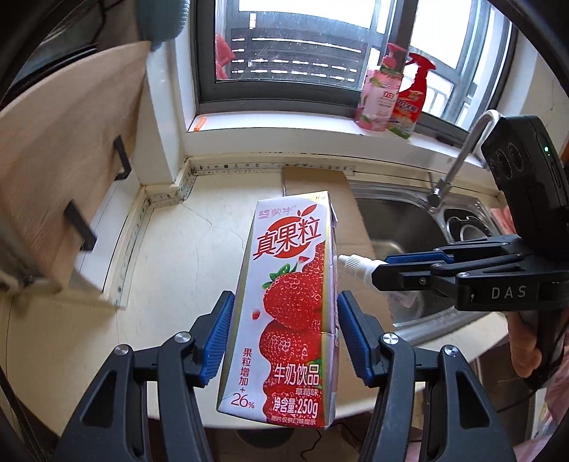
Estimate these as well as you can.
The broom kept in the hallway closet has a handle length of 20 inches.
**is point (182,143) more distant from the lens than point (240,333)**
yes

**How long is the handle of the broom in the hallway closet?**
20 inches

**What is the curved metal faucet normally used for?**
Running water into the sink.

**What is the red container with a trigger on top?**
It is a spray bottle.

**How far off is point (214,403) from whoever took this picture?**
246mm

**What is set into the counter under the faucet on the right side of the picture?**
It is a metal kitchen sink.

